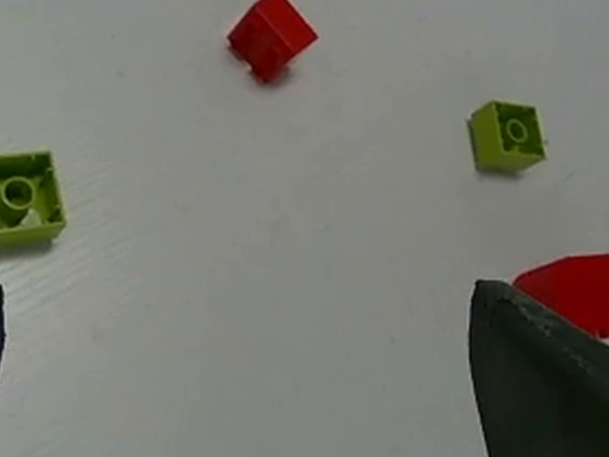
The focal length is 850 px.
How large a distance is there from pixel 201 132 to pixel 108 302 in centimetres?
9.5

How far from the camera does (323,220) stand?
0.41m

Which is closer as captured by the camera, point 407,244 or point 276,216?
point 276,216

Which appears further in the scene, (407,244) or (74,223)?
(407,244)

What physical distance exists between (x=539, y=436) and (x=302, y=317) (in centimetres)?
28.1

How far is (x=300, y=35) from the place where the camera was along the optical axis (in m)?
0.40

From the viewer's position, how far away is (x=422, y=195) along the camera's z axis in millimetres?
450

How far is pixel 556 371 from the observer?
4.17 inches

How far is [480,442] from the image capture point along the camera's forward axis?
1.372 feet

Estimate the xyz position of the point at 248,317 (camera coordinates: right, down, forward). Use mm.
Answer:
(-25, 40, 379)

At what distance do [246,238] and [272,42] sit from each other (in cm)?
9.4

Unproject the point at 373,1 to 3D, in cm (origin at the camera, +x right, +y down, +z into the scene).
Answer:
(3.9, -12.9, 47.7)

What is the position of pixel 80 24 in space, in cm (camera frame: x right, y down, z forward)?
(-10.4, -9.4, 38.4)

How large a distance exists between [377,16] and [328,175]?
0.359 feet

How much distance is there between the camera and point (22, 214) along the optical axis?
32.8cm

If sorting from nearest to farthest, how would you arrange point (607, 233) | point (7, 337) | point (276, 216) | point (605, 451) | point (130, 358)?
point (605, 451) < point (7, 337) < point (130, 358) < point (276, 216) < point (607, 233)

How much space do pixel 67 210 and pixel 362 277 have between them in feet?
0.48

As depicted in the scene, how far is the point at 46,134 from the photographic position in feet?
1.18

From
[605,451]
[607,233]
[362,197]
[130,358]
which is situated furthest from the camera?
[607,233]

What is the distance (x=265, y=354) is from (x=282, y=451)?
0.138 feet

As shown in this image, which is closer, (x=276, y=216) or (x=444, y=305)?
(x=276, y=216)

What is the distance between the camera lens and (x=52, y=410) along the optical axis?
32.6 cm

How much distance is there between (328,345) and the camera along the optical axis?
1.293ft
